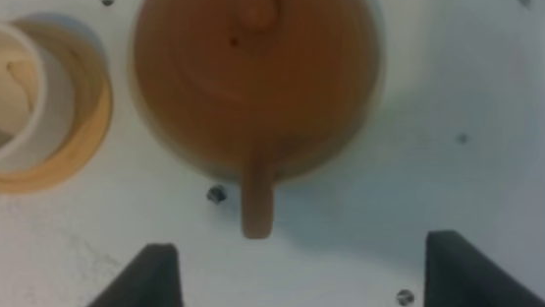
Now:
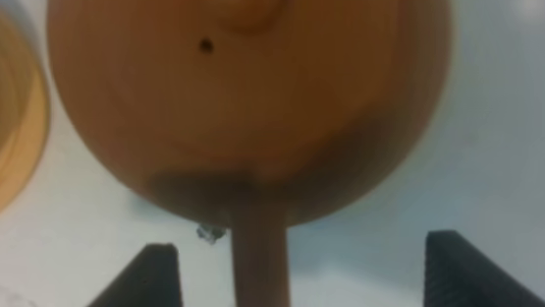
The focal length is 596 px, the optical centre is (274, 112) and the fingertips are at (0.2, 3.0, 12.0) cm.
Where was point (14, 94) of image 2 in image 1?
[90, 96]
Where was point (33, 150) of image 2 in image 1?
[98, 135]
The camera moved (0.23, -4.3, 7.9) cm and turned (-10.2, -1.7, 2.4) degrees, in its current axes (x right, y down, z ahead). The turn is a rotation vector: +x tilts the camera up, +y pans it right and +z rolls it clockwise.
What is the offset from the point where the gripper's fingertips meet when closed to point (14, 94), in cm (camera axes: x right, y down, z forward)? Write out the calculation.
In image 1: (90, 96)
Lens distortion: small
Without the rotation = (90, 96) rotated by (10.2, 1.7, -2.4) degrees = (103, -4)
Parallax in y = -4 - 94 = -98 px
Pixels from centre = -4 - 112 = -116 px
Depth = (focal length × move down - pixels from centre × move ahead) / parallax = (596 × (-4.3) - (-116) × 7.9) / (-98) = (-2562.8 - (-916.4)) / (-98) = -1646.4 / (-98) = 16.8 cm
Right of the camera = (x - centre x) × depth / focal length = (14 - 274) × 16.8 / 596 = -7.3 cm
Down from the camera = (y - centre y) × depth / focal length = (94 - 112) × 16.8 / 596 = -0.5 cm
Offset = (right, down, depth) - fingertips = (-7.3, -0.5, 16.8) - (0.2, 3.0, 12.0) = (-7.5, -3.5, 4.8) cm
Would closing now pinch that exact spot? no
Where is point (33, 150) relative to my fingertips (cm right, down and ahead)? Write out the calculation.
In image 1: (98, 135)
Lens distortion: small
Without the rotation = (98, 135) rotated by (10.2, 1.7, -2.4) degrees = (115, 36)
Parallax in y = 36 - 150 = -114 px
Pixels from centre = 36 - 112 = -76 px
Depth = (focal length × move down - pixels from centre × move ahead) / parallax = (596 × (-4.3) - (-76) × 7.9) / (-114) = (-2562.8 - (-600.4)) / (-114) = -1962.4 / (-114) = 17.2 cm
Right of the camera = (x - centre x) × depth / focal length = (33 - 274) × 17.2 / 596 = -7.0 cm
Down from the camera = (y - centre y) × depth / focal length = (150 - 112) × 17.2 / 596 = 1.1 cm
Offset = (right, down, depth) - fingertips = (-7.0, 1.1, 17.2) - (0.2, 3.0, 12.0) = (-7.2, -1.9, 5.2) cm
Would closing now pinch that exact spot? no
